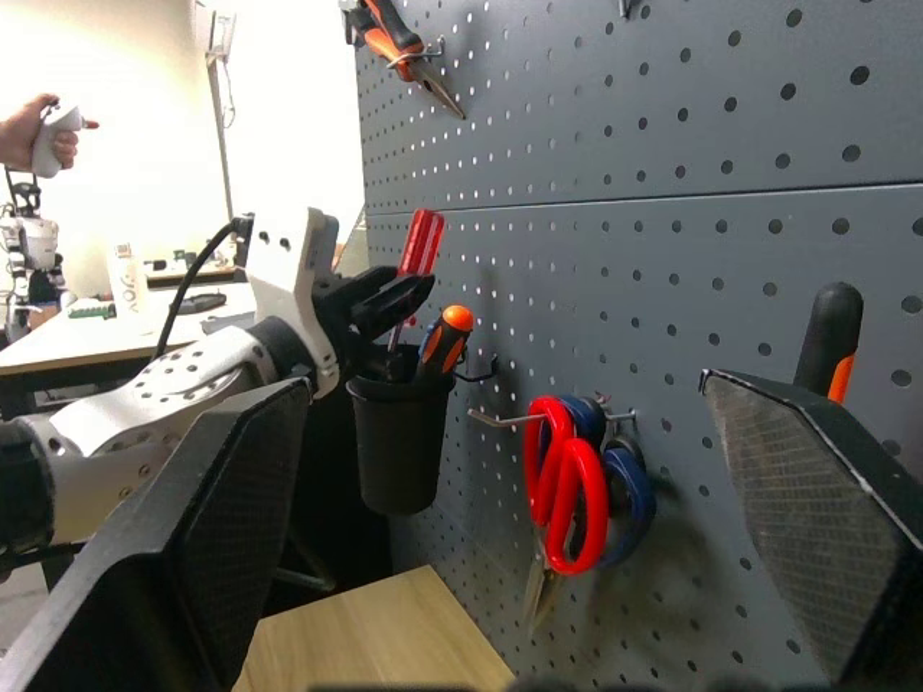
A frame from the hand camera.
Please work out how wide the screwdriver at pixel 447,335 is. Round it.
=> 3 cm.
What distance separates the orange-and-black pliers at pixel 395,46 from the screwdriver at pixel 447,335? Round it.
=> 23 cm.
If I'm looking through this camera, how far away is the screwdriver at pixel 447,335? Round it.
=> 38 cm.
